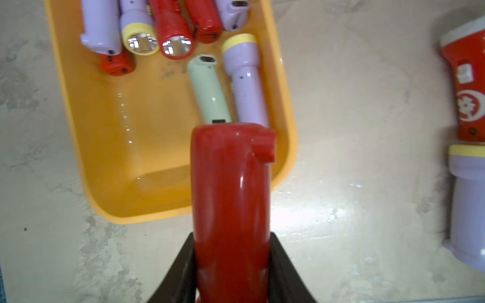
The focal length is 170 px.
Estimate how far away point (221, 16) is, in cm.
21.3
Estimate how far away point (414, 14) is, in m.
0.207
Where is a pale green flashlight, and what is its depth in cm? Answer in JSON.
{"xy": [210, 91], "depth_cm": 20.3}
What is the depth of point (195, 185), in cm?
6.6
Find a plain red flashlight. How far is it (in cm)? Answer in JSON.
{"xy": [230, 196], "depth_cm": 6.0}
